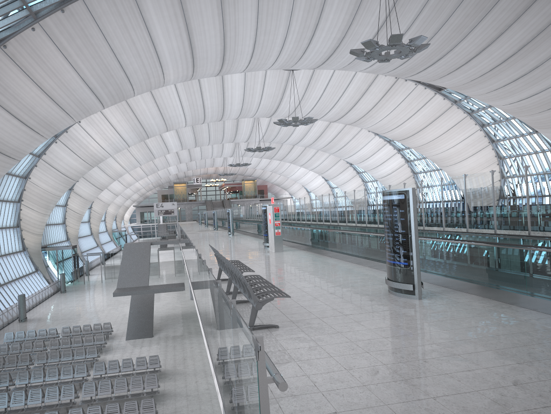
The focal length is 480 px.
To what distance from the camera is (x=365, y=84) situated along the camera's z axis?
46313mm

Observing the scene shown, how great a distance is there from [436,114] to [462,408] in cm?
4926

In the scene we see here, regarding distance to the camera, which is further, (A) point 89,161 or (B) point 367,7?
(A) point 89,161

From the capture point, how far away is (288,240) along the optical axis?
21706mm

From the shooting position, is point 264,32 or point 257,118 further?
point 257,118

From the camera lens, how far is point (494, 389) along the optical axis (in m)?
4.09

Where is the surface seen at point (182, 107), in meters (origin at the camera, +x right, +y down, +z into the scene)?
(-8.81, -9.36, 45.01)

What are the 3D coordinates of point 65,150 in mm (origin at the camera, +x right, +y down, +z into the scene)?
(-18677, -5059, 42523)

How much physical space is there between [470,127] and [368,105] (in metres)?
11.0

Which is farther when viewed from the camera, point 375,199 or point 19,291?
point 19,291

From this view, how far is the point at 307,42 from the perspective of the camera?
30.5 m

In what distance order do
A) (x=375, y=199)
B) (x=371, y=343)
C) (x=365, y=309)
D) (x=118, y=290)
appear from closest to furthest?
(x=371, y=343)
(x=365, y=309)
(x=375, y=199)
(x=118, y=290)

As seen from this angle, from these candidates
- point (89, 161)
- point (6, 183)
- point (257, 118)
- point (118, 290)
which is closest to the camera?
point (118, 290)

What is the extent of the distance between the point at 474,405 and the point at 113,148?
4664cm

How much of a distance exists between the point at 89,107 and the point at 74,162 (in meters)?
16.5

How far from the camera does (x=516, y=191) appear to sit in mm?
9321

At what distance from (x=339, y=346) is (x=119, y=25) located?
23.7 meters

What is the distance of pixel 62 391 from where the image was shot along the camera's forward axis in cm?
1675

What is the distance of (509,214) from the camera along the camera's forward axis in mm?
9536

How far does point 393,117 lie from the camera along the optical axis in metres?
50.7

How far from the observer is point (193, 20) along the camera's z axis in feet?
85.4

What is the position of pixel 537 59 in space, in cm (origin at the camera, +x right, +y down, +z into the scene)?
(1761, -988, 3204)

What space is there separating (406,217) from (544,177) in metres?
2.76
